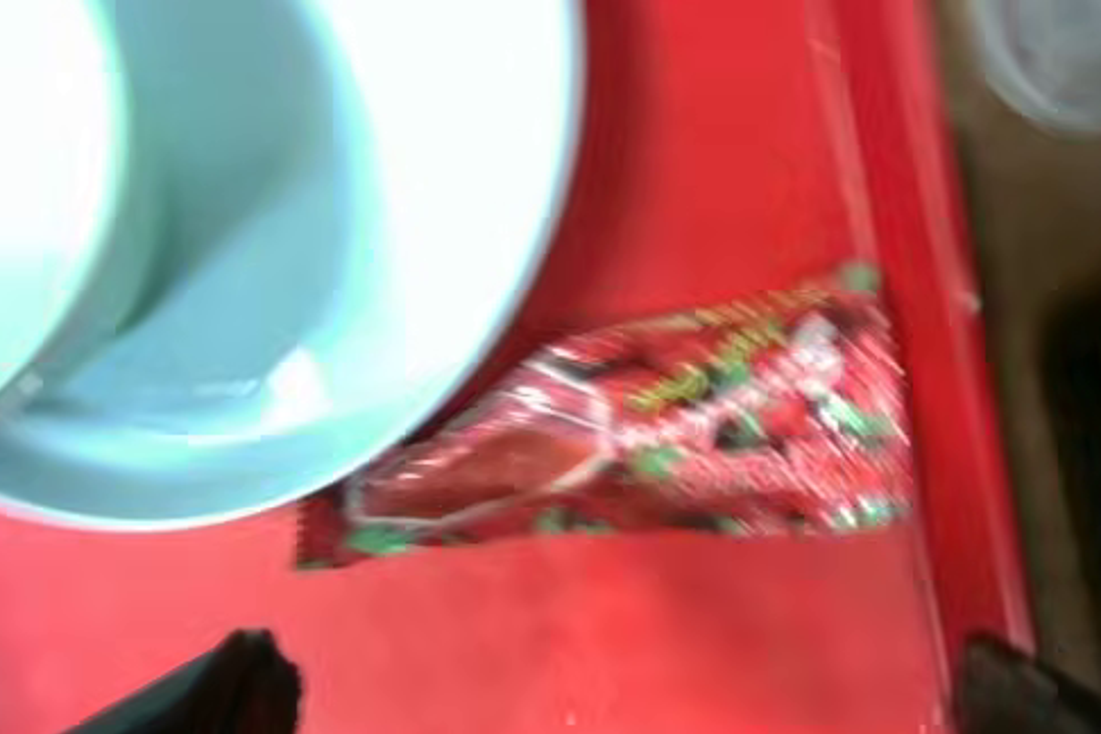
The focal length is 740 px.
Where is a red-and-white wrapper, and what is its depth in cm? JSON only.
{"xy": [644, 431], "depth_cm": 16.3}
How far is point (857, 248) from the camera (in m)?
0.164
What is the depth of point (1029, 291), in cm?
16.5
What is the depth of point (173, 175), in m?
0.164
